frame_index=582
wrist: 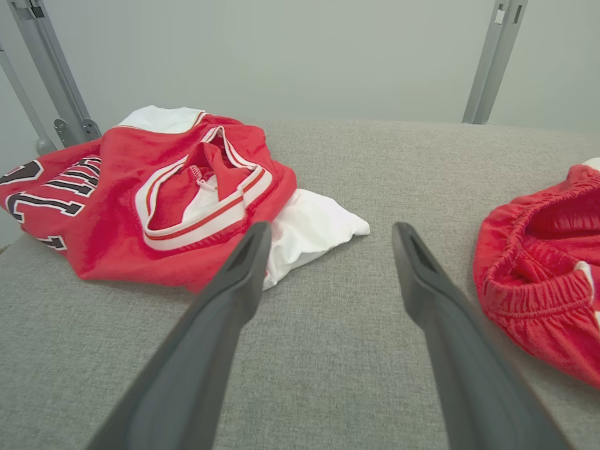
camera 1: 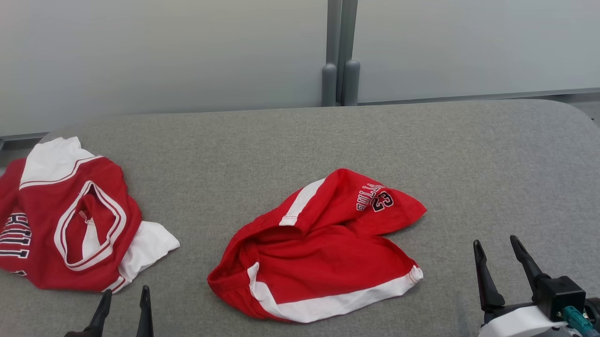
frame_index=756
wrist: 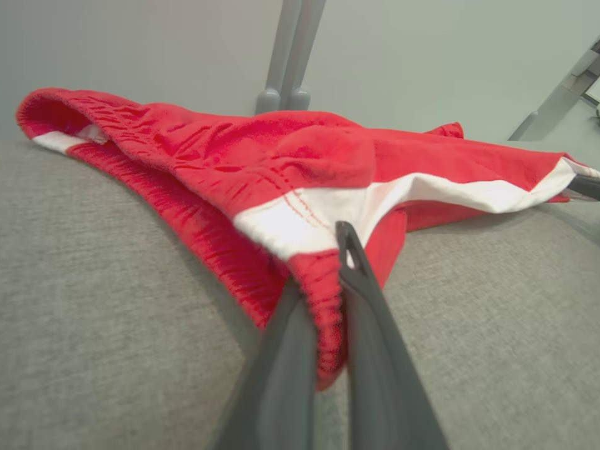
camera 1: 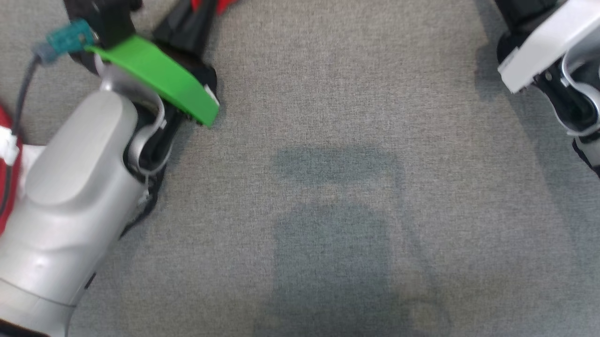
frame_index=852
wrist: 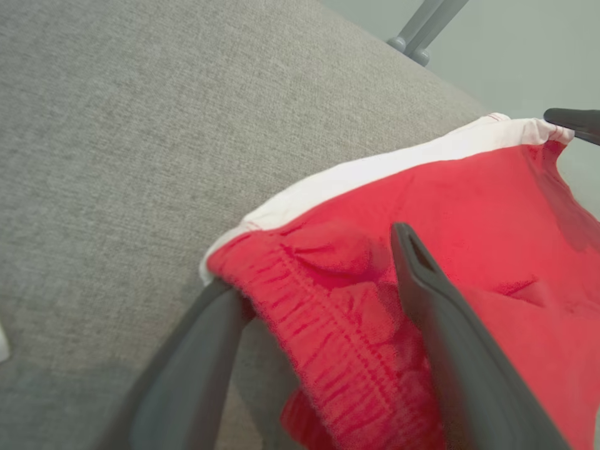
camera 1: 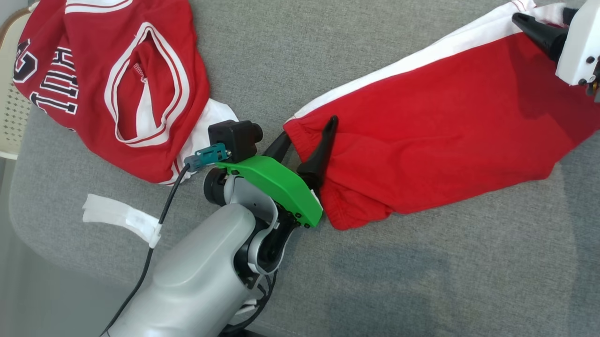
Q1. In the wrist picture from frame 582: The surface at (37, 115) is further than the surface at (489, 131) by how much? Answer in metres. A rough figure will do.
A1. 0.26 metres

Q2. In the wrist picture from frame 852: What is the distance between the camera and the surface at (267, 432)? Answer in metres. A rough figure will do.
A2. 0.10 metres

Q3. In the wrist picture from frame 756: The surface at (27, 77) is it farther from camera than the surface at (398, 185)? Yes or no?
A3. Yes

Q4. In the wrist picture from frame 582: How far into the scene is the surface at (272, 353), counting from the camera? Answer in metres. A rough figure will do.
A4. 0.17 metres

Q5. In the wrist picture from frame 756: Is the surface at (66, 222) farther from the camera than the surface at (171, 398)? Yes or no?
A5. Yes

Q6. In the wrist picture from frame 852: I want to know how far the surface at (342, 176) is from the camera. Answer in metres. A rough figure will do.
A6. 0.15 metres

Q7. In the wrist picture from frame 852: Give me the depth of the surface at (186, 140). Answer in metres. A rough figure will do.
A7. 0.12 metres

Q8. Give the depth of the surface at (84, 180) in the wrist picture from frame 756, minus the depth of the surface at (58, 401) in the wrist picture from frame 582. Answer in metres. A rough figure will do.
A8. -0.04 metres

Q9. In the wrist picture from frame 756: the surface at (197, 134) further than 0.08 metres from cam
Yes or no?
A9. Yes

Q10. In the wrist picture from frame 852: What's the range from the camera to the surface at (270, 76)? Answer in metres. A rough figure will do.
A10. 0.16 metres

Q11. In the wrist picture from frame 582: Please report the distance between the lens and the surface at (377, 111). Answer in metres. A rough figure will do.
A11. 0.72 metres

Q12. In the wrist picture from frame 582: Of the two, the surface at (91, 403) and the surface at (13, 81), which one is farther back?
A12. The surface at (13, 81)

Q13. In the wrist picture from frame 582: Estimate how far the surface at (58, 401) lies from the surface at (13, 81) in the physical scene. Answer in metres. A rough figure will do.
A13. 0.68 metres

